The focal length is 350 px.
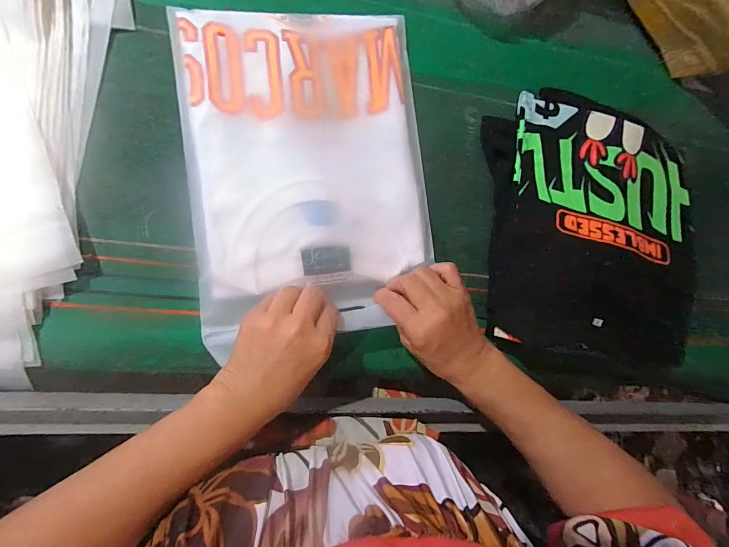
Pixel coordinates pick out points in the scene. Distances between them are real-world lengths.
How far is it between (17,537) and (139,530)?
0.067 metres

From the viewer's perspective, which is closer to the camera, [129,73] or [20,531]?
[20,531]

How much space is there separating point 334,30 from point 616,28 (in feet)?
1.302

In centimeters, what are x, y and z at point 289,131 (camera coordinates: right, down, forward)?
(-7.6, -14.4, 36.0)

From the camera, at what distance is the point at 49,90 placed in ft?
1.076

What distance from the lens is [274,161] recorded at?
1.157ft

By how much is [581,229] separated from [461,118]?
7.41 inches

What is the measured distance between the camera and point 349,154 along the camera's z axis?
1.207 feet

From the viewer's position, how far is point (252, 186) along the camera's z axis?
34.8cm

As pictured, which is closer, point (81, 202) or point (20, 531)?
point (20, 531)

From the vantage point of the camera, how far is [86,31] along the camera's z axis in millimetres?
341

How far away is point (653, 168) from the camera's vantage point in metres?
0.407

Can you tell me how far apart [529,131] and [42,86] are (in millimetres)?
482

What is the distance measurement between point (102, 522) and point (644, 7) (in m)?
0.778

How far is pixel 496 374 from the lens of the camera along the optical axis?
0.339 metres

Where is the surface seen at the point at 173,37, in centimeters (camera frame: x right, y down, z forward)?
(-18.9, -23.4, 35.1)

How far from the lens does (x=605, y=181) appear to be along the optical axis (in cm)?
38.7

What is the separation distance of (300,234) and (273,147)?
9.0 cm

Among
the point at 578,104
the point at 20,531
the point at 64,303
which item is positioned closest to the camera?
the point at 20,531

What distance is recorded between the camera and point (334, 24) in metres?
0.379

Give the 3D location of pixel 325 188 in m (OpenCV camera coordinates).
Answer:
(-0.039, -0.086, 0.360)

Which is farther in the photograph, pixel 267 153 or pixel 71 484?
pixel 267 153

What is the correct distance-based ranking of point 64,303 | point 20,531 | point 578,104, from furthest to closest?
point 578,104, point 64,303, point 20,531
